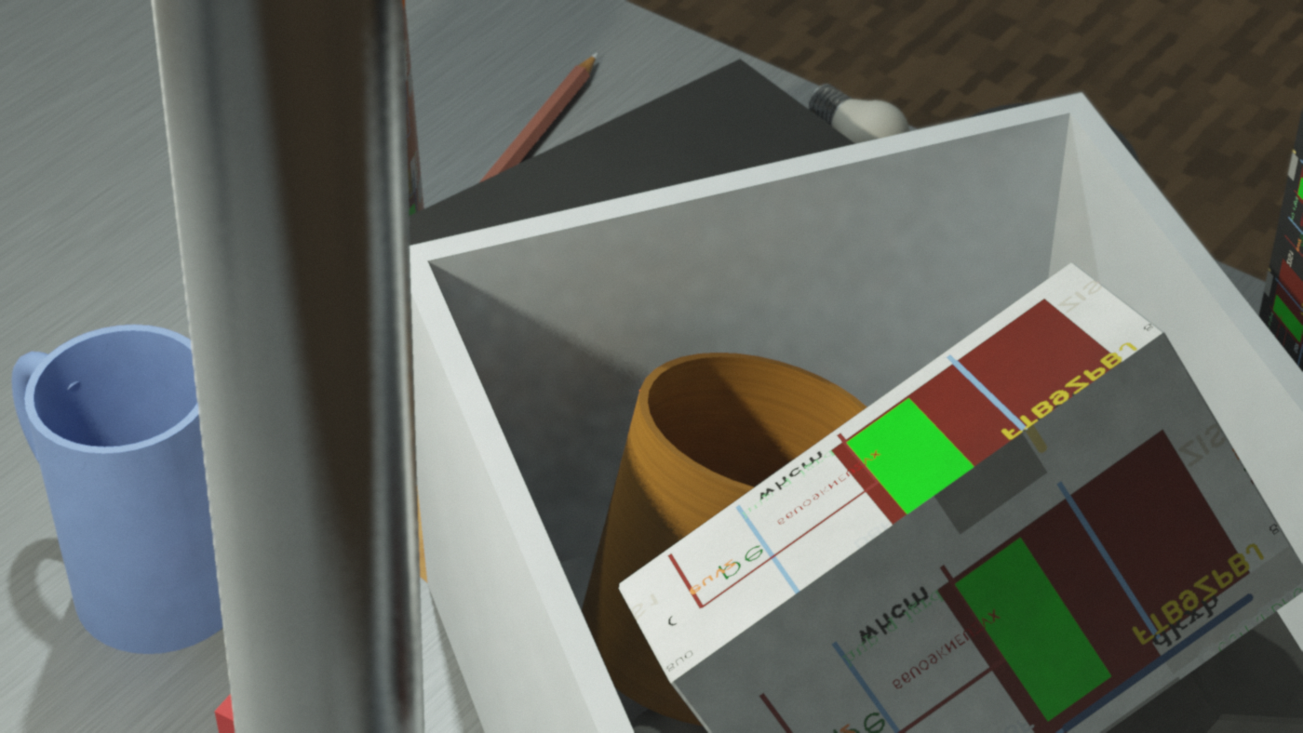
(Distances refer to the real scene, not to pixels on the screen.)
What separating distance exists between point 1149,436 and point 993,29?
6.789 ft

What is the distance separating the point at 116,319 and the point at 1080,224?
423mm

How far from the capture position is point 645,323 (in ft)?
2.991

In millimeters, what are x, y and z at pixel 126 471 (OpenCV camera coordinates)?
(-185, 37, 887)

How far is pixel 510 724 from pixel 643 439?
10.8cm

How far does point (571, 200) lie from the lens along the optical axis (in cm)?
107.3

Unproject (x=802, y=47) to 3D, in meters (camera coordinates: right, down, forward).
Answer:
(0.160, -0.338, 2.674)

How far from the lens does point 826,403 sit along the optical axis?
90.2cm

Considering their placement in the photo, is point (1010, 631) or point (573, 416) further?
point (573, 416)

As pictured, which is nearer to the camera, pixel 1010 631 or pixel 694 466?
pixel 1010 631

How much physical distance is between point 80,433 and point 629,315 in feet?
0.704

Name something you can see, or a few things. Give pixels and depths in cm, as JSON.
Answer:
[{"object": "bulb", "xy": [857, 115], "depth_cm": 114.5}]

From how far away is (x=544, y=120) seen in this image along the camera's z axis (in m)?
1.178

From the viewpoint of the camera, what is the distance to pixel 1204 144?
100.29 inches

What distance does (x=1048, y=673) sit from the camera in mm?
692

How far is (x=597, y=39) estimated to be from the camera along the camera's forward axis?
1238 mm

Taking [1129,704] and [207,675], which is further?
[207,675]

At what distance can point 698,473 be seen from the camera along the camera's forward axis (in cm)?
83.3
